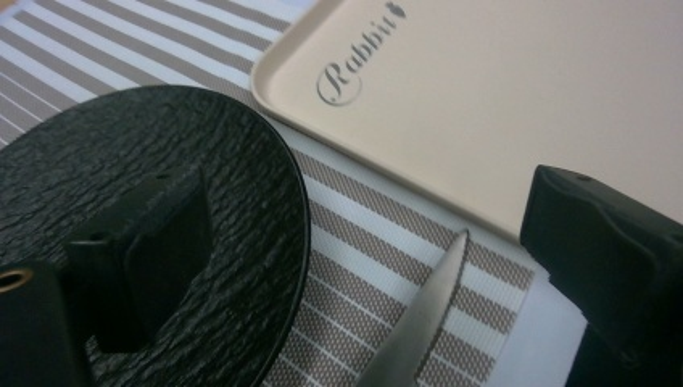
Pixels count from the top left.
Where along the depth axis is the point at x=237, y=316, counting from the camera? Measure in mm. 161mm.
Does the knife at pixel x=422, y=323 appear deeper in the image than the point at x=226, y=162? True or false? False.
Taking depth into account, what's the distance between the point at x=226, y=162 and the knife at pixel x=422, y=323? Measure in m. 0.134m.
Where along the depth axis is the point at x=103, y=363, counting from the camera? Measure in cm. 16.3cm.
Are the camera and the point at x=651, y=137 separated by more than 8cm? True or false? True.
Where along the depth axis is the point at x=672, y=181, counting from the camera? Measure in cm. 17.8cm.
